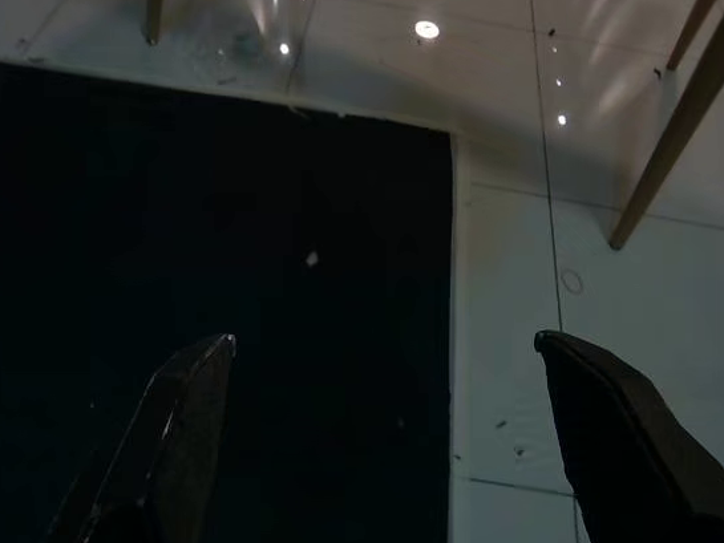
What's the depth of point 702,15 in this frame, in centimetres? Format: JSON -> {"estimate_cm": 119.2}
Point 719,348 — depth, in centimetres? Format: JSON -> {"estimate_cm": 90.6}
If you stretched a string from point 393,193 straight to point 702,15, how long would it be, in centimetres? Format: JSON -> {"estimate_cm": 82.1}
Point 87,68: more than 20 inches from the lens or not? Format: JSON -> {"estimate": true}
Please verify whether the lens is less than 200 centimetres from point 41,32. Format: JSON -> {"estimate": true}
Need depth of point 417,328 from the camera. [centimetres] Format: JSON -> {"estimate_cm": 85.5}
